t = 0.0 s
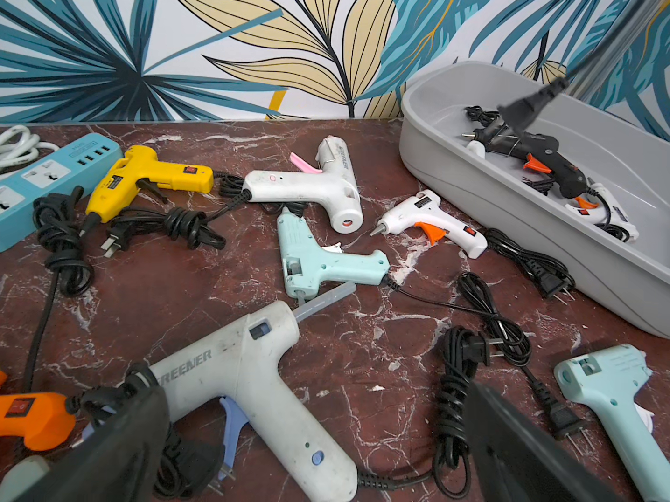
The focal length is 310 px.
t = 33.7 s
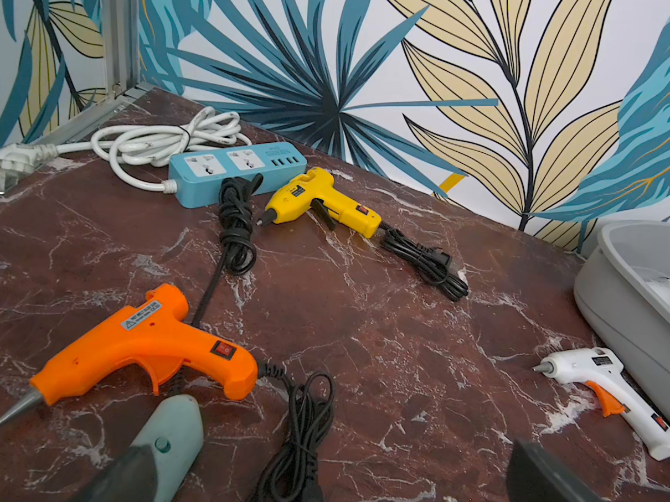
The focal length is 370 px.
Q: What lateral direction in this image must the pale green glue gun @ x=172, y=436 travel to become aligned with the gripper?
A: right
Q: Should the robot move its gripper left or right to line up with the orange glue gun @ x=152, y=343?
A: left
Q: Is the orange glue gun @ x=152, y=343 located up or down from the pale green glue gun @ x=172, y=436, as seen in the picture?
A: up
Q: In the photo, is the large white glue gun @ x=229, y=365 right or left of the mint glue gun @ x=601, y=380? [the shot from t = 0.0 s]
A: left
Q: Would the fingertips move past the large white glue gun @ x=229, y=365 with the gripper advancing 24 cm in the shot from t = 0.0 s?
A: yes
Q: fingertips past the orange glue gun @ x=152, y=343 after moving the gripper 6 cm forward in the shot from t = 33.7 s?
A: no
